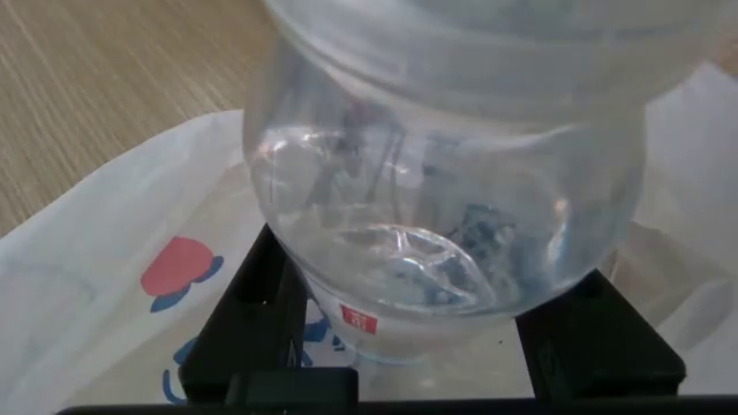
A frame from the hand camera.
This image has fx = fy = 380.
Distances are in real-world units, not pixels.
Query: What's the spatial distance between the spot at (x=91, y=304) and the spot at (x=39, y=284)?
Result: 28 mm
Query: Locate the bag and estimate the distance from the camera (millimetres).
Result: (x=103, y=265), 176 mm
